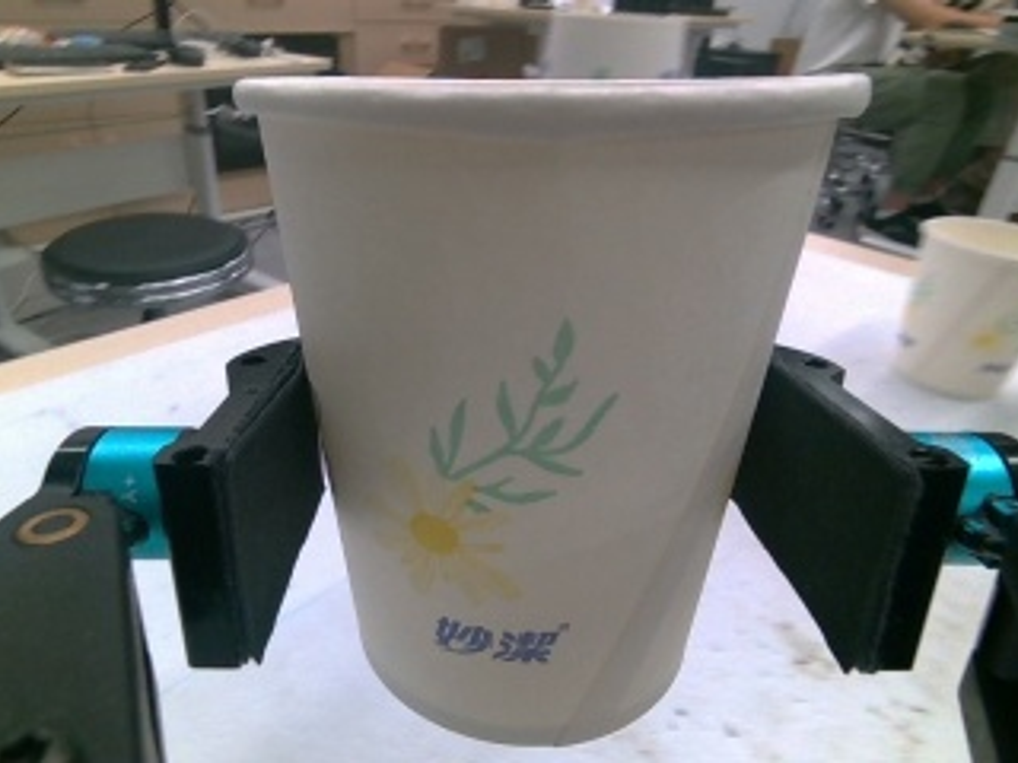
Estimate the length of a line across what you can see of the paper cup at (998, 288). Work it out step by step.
True size ≈ 9.4 cm
Edge pixels: (975, 395), (1013, 224)
Size in the image = √((1013 − 975)² + (395 − 224)²) = 175 px
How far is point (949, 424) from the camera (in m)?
0.34
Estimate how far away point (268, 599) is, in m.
0.08
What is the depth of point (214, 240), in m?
1.13
